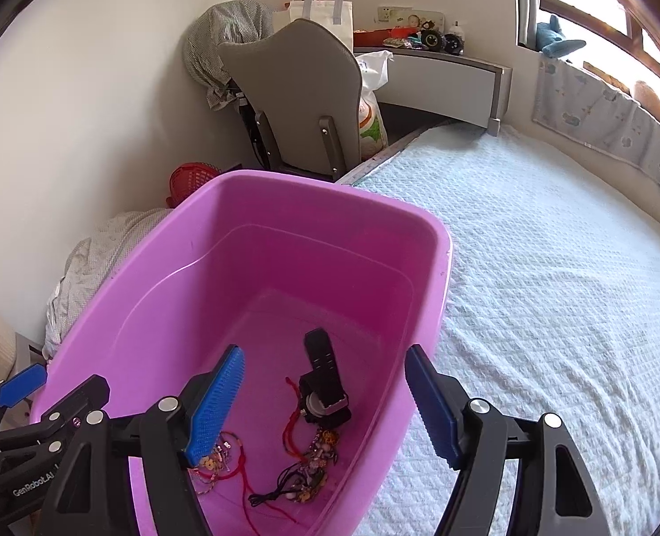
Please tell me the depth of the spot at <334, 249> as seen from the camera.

28.3 cm.

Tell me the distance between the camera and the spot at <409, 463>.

23.3 cm.

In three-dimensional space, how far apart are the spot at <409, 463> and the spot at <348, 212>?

27.2 cm.

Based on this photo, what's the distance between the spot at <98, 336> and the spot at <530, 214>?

73.9 cm.

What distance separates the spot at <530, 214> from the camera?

47.6 cm.

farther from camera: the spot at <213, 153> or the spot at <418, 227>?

The spot at <213, 153>.

